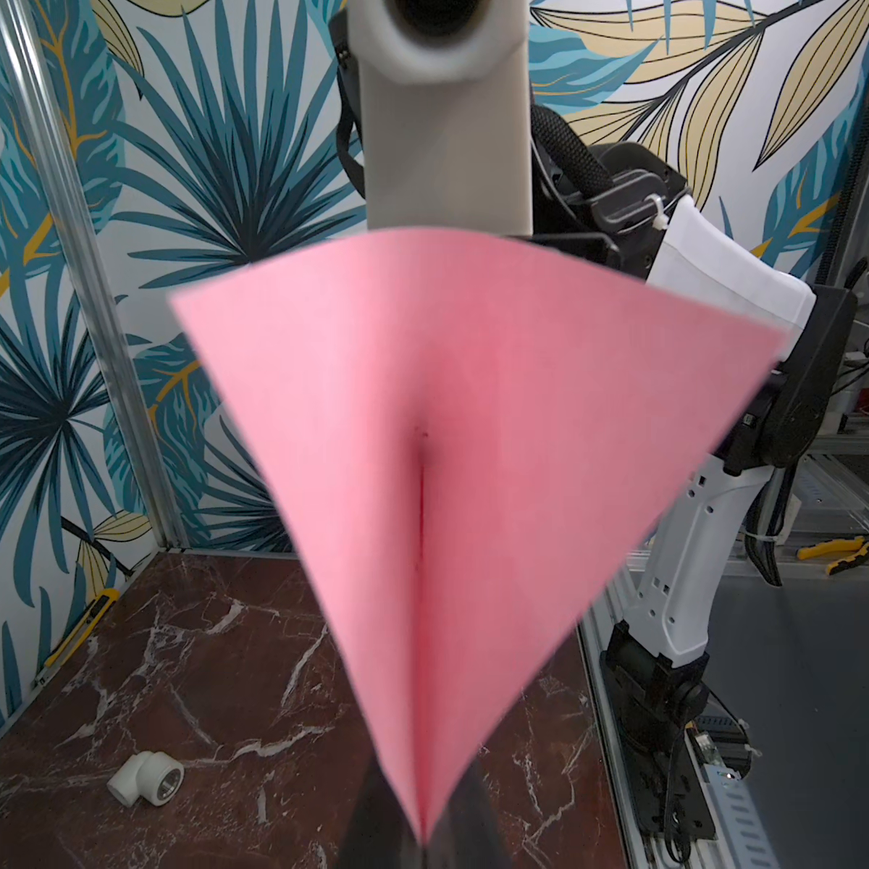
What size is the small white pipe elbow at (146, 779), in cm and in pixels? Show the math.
Real size ≈ 6.0 cm
Edge pixels: (126, 761), (169, 800)
Size in the image = √((169 − 126)² + (800 − 761)²) = 58 px
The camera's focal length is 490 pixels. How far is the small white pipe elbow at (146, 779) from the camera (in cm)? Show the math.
Distance from the camera = focal length × real size / size in the image = 490 × 6.0 / 58 = 50.7 cm
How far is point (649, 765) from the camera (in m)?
0.516
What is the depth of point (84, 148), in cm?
67.2
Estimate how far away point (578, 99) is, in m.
0.575
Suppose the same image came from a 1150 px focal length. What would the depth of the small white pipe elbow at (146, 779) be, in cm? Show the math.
Distance from the camera = focal length × real size / size in the image = 1150 × 6.0 / 58 = 119.0 cm
